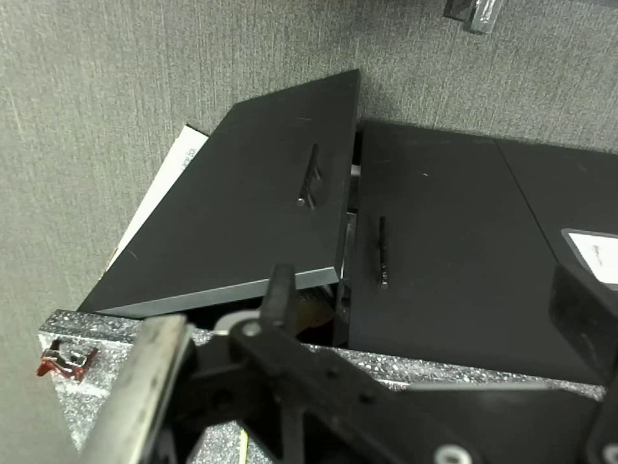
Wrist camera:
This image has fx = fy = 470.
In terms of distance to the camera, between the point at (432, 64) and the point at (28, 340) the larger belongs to the point at (28, 340).
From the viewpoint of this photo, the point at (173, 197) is 29.2 inches away.
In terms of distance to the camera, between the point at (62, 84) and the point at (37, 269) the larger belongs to the point at (37, 269).
